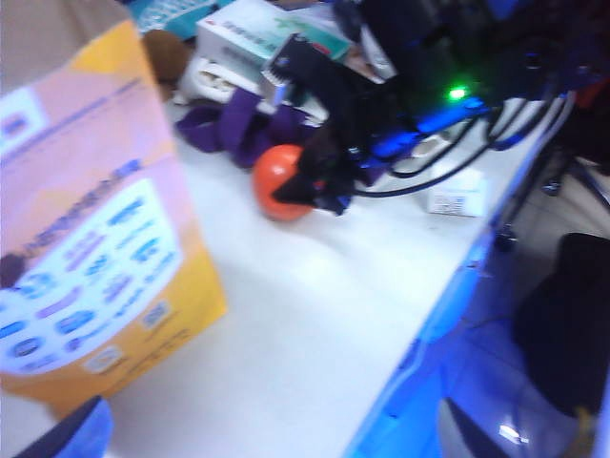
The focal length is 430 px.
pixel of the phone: Not visible
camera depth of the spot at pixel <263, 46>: 19.2 inches
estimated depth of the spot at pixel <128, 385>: 14.1 inches
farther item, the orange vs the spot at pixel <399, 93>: The orange
